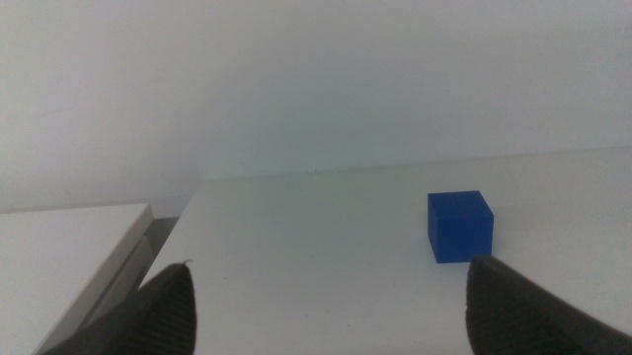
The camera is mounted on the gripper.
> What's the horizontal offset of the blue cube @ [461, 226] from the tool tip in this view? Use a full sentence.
To be in line with the blue cube @ [461, 226], the fingertips should slide 12.6 centimetres right.
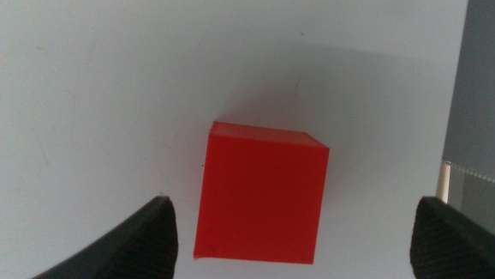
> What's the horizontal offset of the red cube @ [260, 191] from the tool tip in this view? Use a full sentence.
To be in line with the red cube @ [260, 191], the fingertips should slide 1.2 centimetres left.
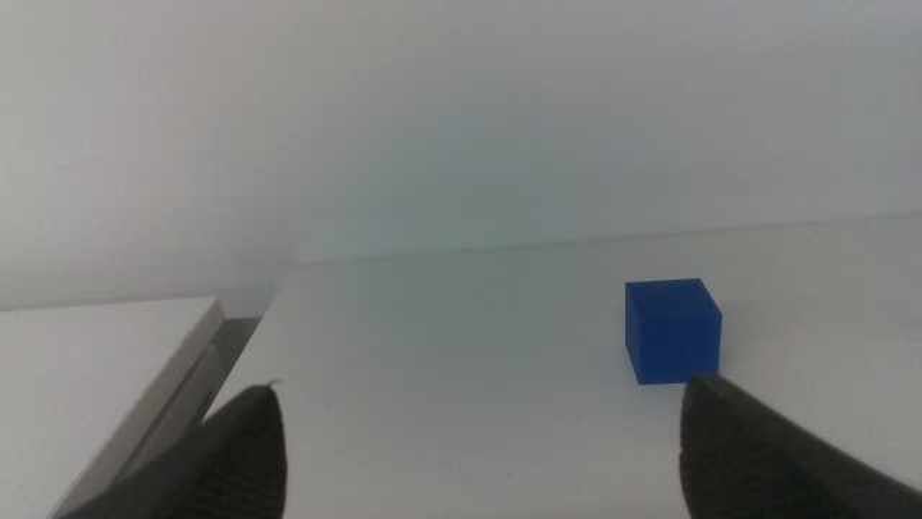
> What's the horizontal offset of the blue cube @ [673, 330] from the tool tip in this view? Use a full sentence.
To be in line with the blue cube @ [673, 330], the fingertips should slide 12.6 centimetres right.
